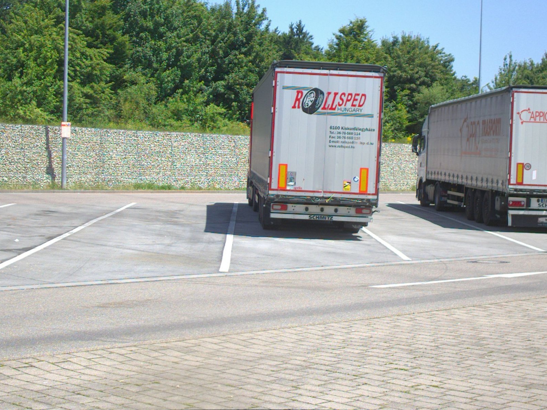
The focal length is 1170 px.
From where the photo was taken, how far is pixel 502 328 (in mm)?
11140

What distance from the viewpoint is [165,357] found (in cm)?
885

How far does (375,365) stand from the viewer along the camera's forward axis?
883cm

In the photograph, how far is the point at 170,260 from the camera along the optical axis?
20398 mm

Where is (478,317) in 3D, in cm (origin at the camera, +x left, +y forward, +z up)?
(-204, 1169, -112)

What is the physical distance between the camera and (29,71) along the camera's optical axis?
169 feet

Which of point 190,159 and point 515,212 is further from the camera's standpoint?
point 190,159

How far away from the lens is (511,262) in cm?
2223

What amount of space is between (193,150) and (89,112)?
5079mm

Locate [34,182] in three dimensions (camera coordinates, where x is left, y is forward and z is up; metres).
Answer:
(9.65, 47.09, 0.88)

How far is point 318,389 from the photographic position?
25.7 feet

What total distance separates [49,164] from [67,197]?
7.15 meters

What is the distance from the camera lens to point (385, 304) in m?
13.9

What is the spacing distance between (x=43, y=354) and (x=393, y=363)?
9.60 feet

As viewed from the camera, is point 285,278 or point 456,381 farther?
point 285,278

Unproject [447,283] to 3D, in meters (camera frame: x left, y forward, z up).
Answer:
(-2.56, 17.35, -1.15)

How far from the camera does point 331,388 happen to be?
7.89 m

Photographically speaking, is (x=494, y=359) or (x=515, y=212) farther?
(x=515, y=212)

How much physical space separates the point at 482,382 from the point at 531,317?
3864 millimetres

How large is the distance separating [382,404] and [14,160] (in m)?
40.8

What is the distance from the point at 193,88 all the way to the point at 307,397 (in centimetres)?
5038

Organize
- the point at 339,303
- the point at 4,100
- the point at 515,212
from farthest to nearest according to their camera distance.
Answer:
1. the point at 4,100
2. the point at 515,212
3. the point at 339,303

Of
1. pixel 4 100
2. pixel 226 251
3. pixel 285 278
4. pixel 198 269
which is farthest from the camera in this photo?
pixel 4 100
